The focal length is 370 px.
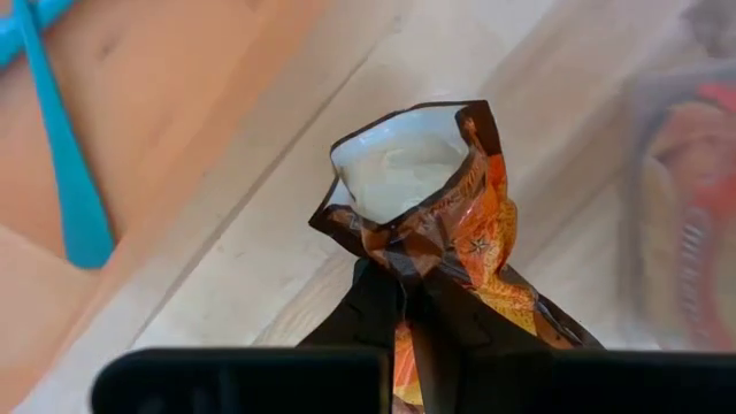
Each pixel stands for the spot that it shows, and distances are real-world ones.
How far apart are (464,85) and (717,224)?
0.352ft

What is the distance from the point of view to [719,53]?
0.163m

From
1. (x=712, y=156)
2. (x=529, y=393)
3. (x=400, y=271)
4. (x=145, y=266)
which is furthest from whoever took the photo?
(x=145, y=266)

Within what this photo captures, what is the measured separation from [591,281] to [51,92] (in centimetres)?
25.5

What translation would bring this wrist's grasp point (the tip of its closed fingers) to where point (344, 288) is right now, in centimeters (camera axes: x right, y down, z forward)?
(-2.2, 1.9, 7.0)

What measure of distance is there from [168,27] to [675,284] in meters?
0.239

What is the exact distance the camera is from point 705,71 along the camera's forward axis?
0.539ft

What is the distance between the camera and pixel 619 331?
0.650 ft

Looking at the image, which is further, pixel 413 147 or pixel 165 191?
pixel 165 191

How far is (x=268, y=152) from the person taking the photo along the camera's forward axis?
0.159 meters

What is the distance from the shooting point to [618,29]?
157 mm

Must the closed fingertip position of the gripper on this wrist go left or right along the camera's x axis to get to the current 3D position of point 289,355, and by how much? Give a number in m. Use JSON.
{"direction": "left", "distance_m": 0.018}

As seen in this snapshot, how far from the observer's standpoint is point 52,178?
0.155 meters

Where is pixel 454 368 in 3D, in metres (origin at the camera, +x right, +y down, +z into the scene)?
(0.014, 0.027, 0.062)

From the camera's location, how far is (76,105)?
148mm

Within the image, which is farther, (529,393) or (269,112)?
(269,112)

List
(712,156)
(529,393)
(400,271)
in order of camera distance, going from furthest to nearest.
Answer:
(712,156) → (400,271) → (529,393)

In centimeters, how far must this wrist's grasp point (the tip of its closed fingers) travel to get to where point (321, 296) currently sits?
8.1

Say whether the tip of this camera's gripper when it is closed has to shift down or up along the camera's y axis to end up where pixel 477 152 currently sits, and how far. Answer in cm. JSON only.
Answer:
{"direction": "up", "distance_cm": 3.4}

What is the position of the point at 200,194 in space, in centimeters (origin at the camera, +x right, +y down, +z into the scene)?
(-7.3, -0.7, 16.2)

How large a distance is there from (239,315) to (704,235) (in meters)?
0.199

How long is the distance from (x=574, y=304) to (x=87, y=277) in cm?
23.5

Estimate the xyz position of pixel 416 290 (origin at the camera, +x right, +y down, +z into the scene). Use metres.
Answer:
(0.011, 0.018, 0.085)

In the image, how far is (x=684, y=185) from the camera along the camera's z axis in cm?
15.0

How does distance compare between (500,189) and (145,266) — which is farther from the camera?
(145,266)

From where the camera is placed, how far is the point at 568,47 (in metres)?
0.157

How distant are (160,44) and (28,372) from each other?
6.61 inches
